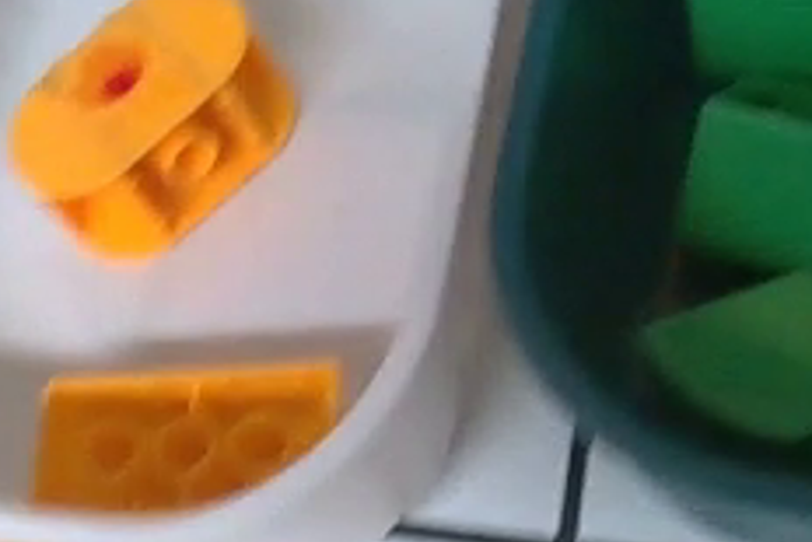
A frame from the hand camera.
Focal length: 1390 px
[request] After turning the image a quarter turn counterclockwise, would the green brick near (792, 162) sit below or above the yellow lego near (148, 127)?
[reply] Above
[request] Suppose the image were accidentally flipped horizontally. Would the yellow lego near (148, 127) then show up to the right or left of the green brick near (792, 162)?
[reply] Right
